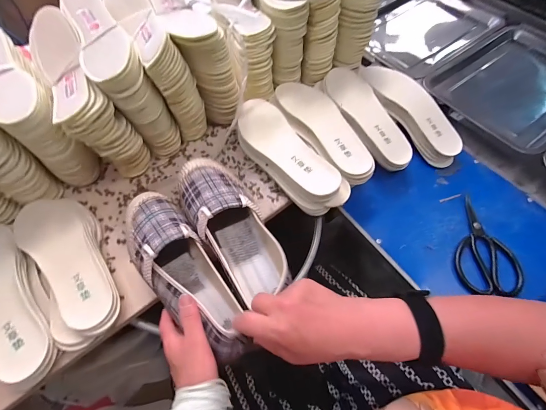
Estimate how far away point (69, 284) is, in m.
0.42
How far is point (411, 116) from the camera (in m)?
0.57
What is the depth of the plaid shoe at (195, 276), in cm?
36.5
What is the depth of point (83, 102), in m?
0.45
